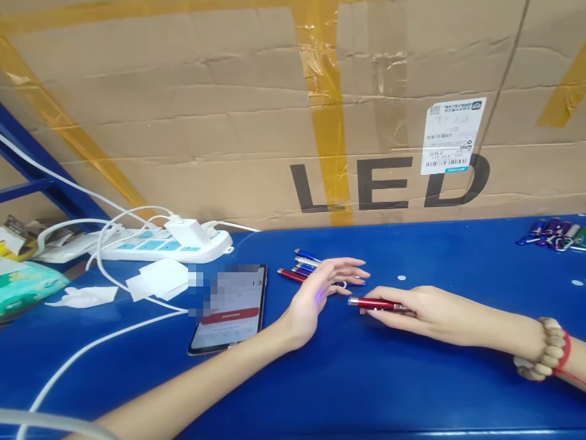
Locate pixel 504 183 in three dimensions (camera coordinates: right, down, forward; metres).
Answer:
(0.360, -0.086, 0.383)

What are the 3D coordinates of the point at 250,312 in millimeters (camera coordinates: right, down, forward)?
(-51, 147, 299)

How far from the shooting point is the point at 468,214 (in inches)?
16.94

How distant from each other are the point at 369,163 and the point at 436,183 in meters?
0.13

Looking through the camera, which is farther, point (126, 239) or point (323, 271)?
point (126, 239)

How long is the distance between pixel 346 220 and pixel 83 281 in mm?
479

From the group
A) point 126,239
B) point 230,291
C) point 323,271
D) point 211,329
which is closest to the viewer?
point 323,271

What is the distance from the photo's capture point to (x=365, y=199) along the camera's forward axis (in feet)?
1.48

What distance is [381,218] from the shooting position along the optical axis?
1.549 feet

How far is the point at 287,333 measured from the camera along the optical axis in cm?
20.6

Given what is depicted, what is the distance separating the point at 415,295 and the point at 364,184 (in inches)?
11.36

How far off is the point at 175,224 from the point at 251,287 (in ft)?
0.60

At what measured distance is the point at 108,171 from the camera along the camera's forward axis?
0.49 meters

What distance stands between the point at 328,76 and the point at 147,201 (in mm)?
409

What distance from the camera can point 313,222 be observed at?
50.6cm

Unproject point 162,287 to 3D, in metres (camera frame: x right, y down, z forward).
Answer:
(-0.186, 0.130, 0.386)

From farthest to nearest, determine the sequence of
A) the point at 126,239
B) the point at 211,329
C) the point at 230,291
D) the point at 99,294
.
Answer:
the point at 126,239
the point at 99,294
the point at 230,291
the point at 211,329

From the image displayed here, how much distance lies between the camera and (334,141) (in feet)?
1.30

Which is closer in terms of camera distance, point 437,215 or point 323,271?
point 323,271

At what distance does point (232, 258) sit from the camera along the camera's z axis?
0.44 m

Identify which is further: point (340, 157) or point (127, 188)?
point (127, 188)

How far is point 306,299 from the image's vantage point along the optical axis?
8.40 inches

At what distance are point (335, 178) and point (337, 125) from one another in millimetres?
105
